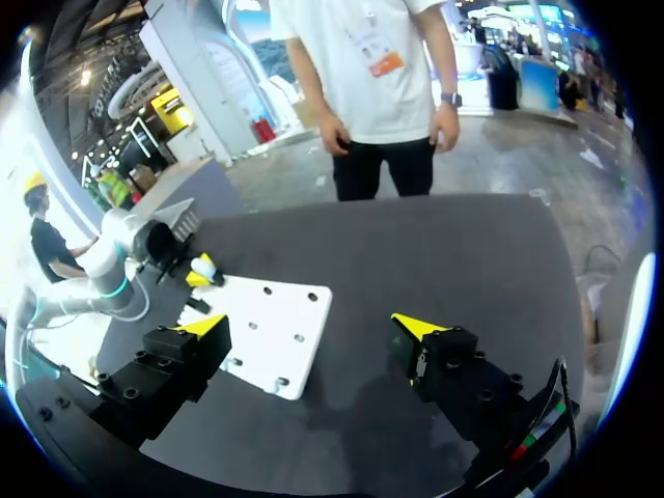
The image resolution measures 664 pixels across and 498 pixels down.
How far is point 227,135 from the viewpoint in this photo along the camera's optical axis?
3.20m

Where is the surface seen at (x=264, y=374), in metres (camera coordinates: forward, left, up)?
(0.244, 0.072, -0.172)

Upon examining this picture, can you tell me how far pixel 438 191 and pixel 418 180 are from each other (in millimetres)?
786

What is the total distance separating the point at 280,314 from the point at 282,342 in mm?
44

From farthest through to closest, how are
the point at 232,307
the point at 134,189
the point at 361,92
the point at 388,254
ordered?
the point at 134,189, the point at 361,92, the point at 232,307, the point at 388,254

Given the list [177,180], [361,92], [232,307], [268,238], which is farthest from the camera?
[177,180]

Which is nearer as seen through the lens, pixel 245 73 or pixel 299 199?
pixel 299 199

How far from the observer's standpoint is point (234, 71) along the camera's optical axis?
2.50 meters

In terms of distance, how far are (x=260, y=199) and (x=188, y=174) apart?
1.03m

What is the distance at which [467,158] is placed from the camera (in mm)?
1395

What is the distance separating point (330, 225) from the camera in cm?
39.1

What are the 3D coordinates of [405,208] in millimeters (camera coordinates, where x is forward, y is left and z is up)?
(354, -147, 59)

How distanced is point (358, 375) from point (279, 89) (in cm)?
370.1

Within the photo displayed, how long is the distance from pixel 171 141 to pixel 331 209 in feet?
15.73

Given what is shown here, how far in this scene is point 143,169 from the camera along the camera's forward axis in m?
3.22

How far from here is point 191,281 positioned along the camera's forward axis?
35.8 cm

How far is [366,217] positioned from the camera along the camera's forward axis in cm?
37.2

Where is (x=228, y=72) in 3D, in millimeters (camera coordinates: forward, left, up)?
(2472, 1429, 2693)

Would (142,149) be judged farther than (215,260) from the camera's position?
Yes

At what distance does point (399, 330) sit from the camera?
93 mm

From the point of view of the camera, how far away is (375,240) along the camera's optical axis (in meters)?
0.33

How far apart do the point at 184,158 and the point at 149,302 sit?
4.51m
